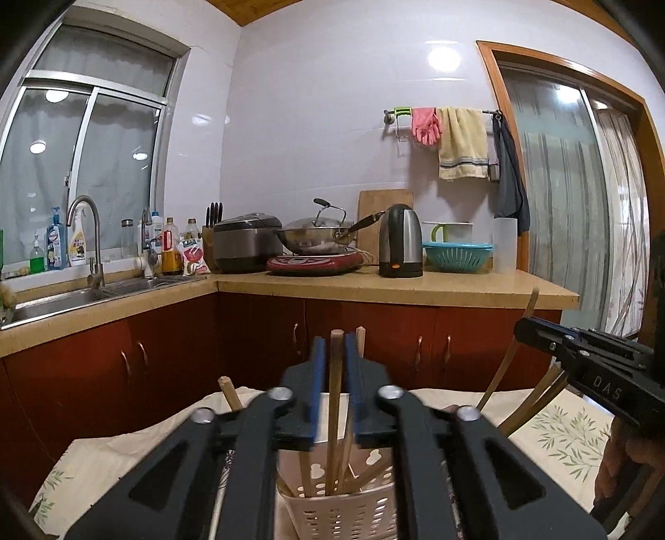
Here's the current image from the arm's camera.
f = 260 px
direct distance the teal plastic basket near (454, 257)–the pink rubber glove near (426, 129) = 57.2 cm
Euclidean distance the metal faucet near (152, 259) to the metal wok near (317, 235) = 77.8 cm
